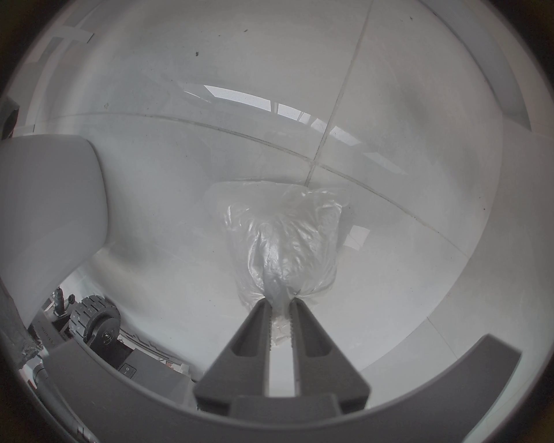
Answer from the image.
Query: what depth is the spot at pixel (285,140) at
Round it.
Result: 12 centimetres
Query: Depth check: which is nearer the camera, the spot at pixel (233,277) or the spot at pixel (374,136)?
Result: The spot at pixel (374,136)
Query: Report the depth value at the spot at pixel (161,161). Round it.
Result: 12 centimetres
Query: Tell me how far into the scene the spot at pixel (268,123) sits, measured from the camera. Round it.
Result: 11 centimetres
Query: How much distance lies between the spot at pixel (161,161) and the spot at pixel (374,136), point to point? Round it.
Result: 21 centimetres
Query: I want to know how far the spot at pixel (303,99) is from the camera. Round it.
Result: 11 centimetres
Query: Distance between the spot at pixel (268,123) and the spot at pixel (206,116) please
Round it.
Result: 6 centimetres
